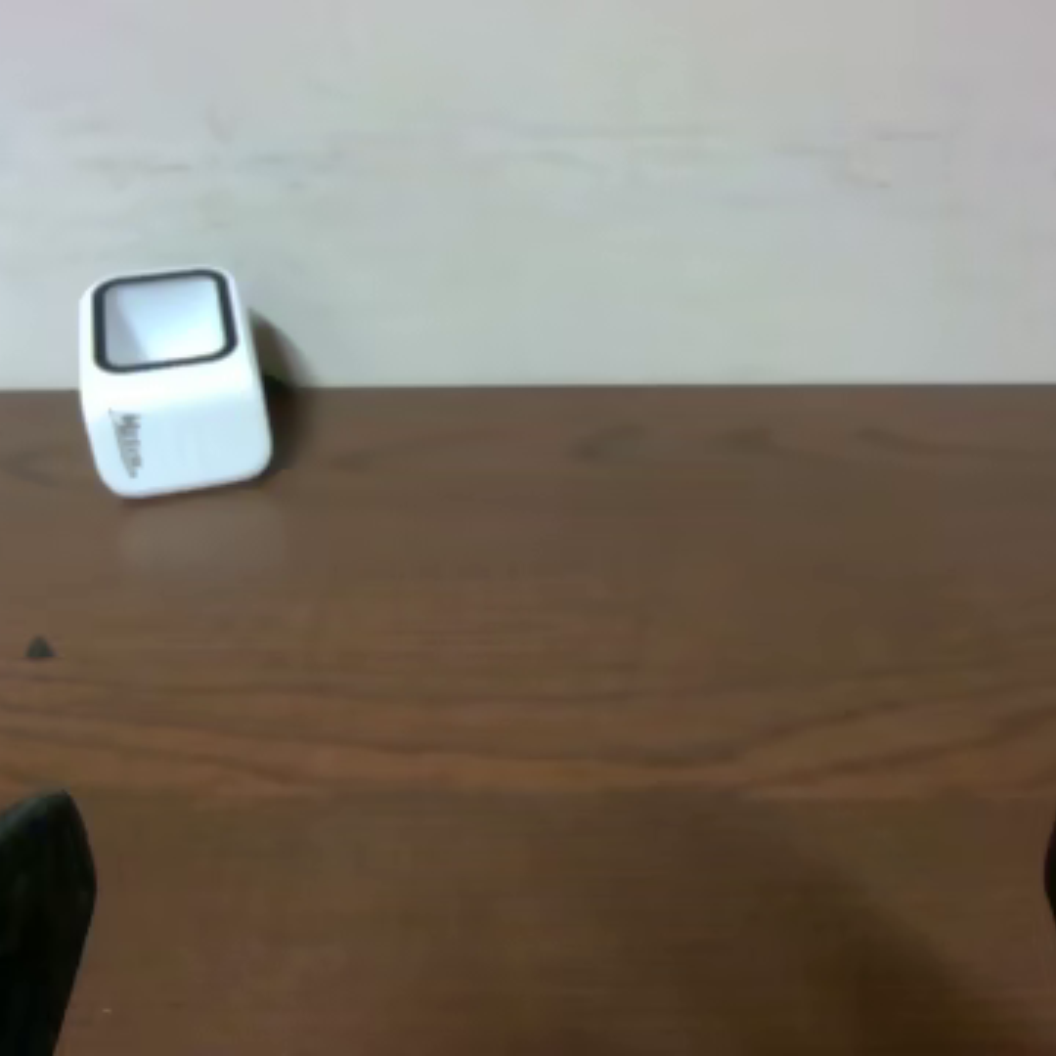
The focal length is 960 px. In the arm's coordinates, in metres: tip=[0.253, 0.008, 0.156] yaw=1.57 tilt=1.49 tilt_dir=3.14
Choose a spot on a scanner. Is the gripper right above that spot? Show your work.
Scanner: at (174, 385)
Where the gripper would land: below the picture
Offset right in the picture ≈ -0.192 m
Offset up in the picture ≈ 0.376 m
Picture right, in the arm's axes = (cos(yaw), sin(yaw)) = (cos(1.57), sin(1.57)) = (0.001, 1.000)
Picture up, in the arm's axes = (-sin(yaw), cos(yaw)) = (-1.000, 0.001)
Move = offset right · picture right + offset up · picture up = -0.192 · (0.001, 1.000) + 0.376 · (-1.000, 0.001) = (-0.376, -0.192) m
New position = tip + move = (0.253, 0.008) + (-0.376, -0.192) = (-0.123, -0.184) m
Distance to move = √((-0.376)² + (-0.192)²) = 0.422 m
Lined up (within 0.02 m)? 0.422 ≥ 0.02, so no
